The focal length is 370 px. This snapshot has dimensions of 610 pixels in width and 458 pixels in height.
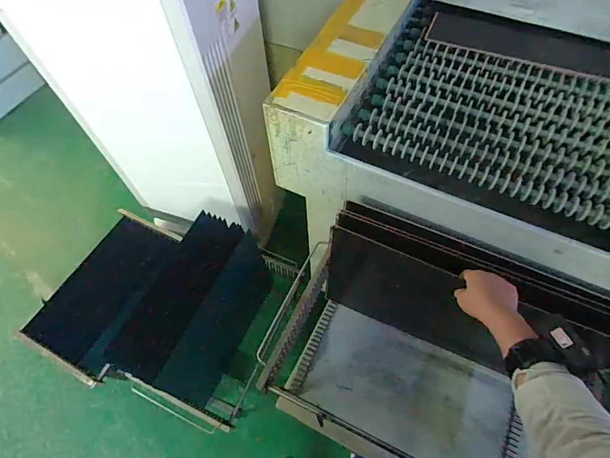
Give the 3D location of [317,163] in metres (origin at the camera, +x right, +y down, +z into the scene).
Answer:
(0.026, -0.140, 0.782)

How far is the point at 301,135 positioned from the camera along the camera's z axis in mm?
735

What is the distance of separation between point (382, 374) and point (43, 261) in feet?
5.585

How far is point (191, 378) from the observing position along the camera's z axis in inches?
54.90

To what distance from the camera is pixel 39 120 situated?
2313mm

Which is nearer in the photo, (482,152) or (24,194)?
(482,152)

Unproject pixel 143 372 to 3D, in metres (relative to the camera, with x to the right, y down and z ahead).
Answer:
(-0.611, 0.541, 1.385)

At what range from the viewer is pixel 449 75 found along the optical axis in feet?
2.825

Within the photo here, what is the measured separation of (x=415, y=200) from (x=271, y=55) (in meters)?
0.912

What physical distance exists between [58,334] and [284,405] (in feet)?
3.279

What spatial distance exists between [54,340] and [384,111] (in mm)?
1429

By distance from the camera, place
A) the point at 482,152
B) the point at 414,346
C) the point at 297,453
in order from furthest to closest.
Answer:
the point at 297,453, the point at 414,346, the point at 482,152

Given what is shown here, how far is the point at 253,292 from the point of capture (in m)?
1.405

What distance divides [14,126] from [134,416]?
78.46 inches

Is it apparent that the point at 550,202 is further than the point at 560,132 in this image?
No

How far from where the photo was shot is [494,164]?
0.720m

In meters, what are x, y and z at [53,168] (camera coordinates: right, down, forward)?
(-1.458, -0.353, 2.122)

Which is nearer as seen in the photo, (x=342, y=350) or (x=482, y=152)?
(x=482, y=152)

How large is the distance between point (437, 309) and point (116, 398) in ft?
4.253

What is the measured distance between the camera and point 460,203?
684 millimetres

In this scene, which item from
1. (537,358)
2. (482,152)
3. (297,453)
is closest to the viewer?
(537,358)

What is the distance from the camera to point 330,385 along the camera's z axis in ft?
3.186

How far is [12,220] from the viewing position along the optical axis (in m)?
1.932
